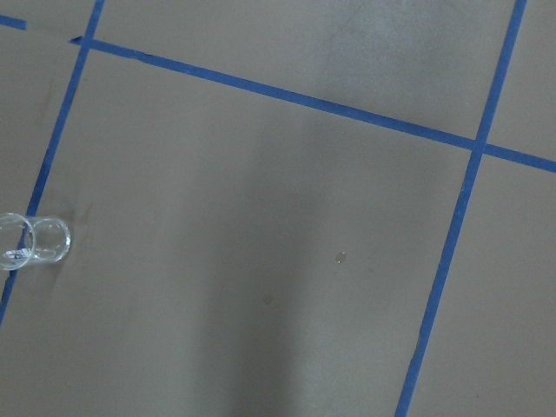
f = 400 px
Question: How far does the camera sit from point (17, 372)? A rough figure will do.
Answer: 16 inches.

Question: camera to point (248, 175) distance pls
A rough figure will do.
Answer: 15 inches.

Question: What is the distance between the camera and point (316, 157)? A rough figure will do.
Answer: 15 inches.

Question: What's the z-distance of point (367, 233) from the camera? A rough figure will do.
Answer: 15 inches.

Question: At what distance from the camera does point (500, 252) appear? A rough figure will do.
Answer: 14 inches.

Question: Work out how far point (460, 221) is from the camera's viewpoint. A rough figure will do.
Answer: 15 inches.

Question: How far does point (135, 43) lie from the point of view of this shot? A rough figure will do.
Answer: 16 inches.

